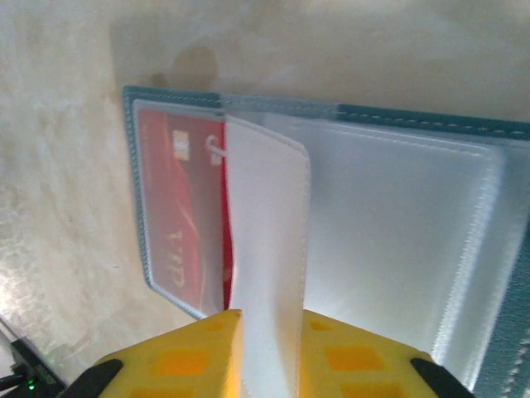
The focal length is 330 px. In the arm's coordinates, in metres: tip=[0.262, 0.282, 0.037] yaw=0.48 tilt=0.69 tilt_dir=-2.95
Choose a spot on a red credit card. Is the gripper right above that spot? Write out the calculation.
Red credit card: pixel (178, 224)
Going straight down, the gripper lands at: (309, 291)
Offset right in the image ≈ -0.071 m
Offset up in the image ≈ 0.009 m
Image right, in the arm's axes = (cos(yaw), sin(yaw)) = (cos(0.48), sin(0.48)) = (0.887, 0.462)
Image up, in the arm's axes = (-sin(yaw), cos(yaw)) = (-0.462, 0.887)
Move = offset right × image right + offset up × image up = -0.071 × (0.887, 0.462) + 0.009 × (-0.462, 0.887) = (-0.067, -0.025) m
Target = tip + move = (0.262, 0.282) + (-0.067, -0.025) = (0.195, 0.257) m
Distance to move = √((-0.067)² + (-0.025)²) = 0.072 m
Lined up (within 0.02 m)? 0.072 ≥ 0.02, so no
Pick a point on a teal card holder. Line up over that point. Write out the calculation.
Teal card holder: pixel (397, 240)
Going straight down, the gripper lands at: (309, 291)
Offset right in the image ≈ 0.026 m
Offset up in the image ≈ 0.024 m
Image right, in the arm's axes = (cos(yaw), sin(yaw)) = (cos(0.48), sin(0.48)) = (0.887, 0.462)
Image up, in the arm's axes = (-sin(yaw), cos(yaw)) = (-0.462, 0.887)
Move = offset right × image right + offset up × image up = 0.026 × (0.887, 0.462) + 0.024 × (-0.462, 0.887) = (0.012, 0.033) m
Target = tip + move = (0.262, 0.282) + (0.012, 0.033) = (0.274, 0.315) m
Distance to move = √(0.012² + 0.033²) = 0.035 m
Lined up before moving (within 0.02 m)? 0.035 ≥ 0.02, so no
